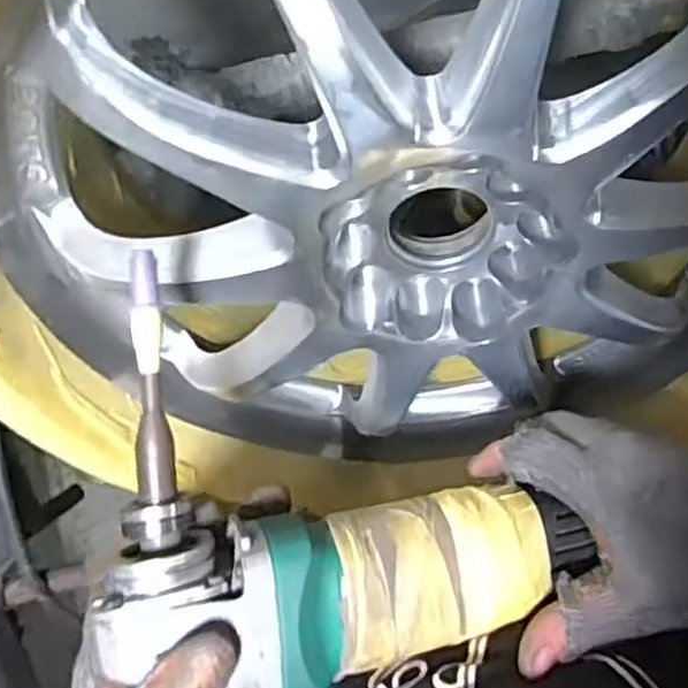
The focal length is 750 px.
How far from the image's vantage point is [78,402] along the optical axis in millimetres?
447

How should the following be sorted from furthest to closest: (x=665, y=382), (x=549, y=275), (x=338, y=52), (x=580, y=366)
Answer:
(x=580, y=366), (x=665, y=382), (x=549, y=275), (x=338, y=52)

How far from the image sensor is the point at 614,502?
0.338m

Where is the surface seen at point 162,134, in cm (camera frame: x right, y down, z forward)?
(-7.3, -9.0, 32.9)

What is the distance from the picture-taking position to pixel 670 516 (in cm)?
33.2

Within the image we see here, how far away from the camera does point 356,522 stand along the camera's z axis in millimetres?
350

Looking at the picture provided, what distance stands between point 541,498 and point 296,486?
21.1cm

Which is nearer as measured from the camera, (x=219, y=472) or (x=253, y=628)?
(x=253, y=628)

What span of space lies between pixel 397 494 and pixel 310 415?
0.082 metres

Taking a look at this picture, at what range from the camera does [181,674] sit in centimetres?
29.8

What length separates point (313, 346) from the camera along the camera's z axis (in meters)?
0.428

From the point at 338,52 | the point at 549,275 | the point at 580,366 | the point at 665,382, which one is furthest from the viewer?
the point at 580,366

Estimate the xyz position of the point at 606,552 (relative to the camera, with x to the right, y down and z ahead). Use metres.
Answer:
(0.122, 0.095, 0.342)

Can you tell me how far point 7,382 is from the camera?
409mm

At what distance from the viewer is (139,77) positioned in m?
0.336

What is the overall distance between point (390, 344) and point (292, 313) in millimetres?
56

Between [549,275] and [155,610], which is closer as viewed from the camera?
[155,610]

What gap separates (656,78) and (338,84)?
145mm

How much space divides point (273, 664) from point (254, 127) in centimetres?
22.1

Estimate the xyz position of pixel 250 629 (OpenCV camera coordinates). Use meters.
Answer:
(-0.032, 0.106, 0.315)

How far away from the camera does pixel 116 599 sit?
1.058ft

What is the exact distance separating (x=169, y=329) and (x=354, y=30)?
25.7 cm

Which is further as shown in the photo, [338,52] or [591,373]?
[591,373]
